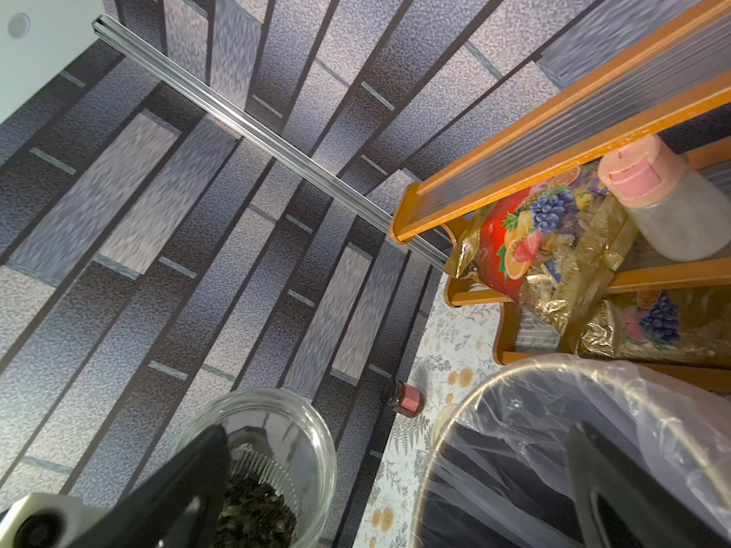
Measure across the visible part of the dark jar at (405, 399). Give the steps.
True size ≈ 9.4 cm
Opposite edges: (383, 390), (423, 407)
Size in pixels = √((423 − 383)² + (407 − 390)²) = 43 px
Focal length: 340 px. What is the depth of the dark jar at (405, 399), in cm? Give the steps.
Distance = focal length × true size / size in pixels = 340 × 9.4 / 43 = 74.3 cm
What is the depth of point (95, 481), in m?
0.59
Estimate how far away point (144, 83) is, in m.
0.72
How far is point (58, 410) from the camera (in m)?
0.58
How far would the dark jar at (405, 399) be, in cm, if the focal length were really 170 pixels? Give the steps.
Distance = focal length × true size / size in pixels = 170 × 9.4 / 43 = 37.2 cm
